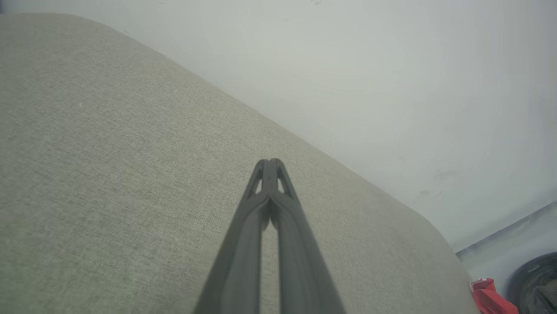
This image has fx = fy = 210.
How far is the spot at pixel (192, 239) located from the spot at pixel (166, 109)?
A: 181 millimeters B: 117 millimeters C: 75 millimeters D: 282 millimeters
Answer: A
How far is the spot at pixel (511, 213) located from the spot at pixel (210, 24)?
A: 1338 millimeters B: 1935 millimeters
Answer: A
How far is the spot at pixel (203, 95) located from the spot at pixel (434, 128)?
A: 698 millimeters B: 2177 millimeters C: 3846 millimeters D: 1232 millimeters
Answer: A
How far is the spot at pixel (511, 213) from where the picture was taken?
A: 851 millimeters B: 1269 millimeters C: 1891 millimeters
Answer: A
